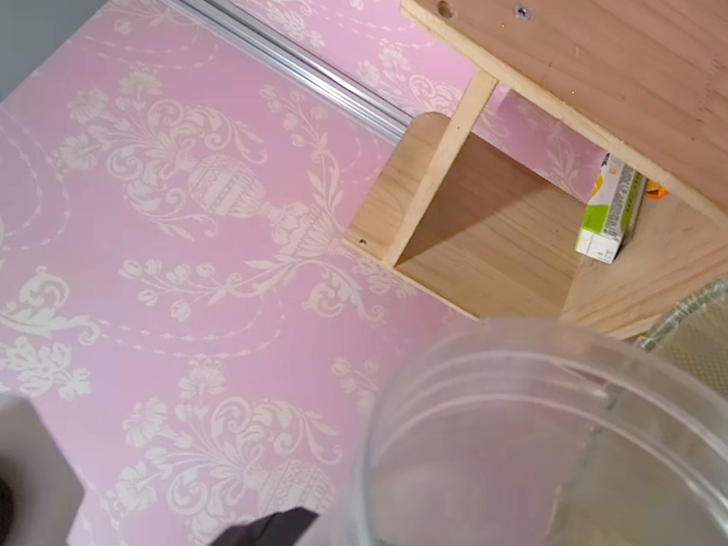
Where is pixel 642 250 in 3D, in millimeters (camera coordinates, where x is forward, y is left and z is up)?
(519, -272, 19)

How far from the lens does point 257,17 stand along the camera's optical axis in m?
0.90

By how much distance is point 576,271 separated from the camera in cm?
69.1

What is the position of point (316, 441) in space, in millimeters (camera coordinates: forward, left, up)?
(779, 48, -194)

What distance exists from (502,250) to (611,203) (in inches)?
6.13

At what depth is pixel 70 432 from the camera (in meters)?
0.76

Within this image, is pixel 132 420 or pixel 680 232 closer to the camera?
pixel 680 232

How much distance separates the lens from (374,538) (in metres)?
0.08

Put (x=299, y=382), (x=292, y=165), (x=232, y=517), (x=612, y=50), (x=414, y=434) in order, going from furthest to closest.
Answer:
1. (x=292, y=165)
2. (x=299, y=382)
3. (x=232, y=517)
4. (x=612, y=50)
5. (x=414, y=434)

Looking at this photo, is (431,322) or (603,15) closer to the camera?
(603,15)

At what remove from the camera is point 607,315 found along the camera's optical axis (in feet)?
1.75

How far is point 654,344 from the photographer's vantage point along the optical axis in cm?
31.1

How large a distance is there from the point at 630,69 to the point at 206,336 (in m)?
0.63

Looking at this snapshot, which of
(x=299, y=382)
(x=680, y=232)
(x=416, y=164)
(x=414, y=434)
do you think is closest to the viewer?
(x=414, y=434)

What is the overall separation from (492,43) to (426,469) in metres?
0.25

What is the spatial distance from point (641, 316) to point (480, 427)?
416 millimetres

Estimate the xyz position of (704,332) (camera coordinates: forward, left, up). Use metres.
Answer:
(0.288, -0.187, -0.032)

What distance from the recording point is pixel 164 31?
0.91 metres

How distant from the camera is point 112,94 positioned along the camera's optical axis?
2.858 feet

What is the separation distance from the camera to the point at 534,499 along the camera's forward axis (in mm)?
101

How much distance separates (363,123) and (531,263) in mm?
361

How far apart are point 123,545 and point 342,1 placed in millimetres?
644

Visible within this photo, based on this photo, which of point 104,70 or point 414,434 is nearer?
point 414,434
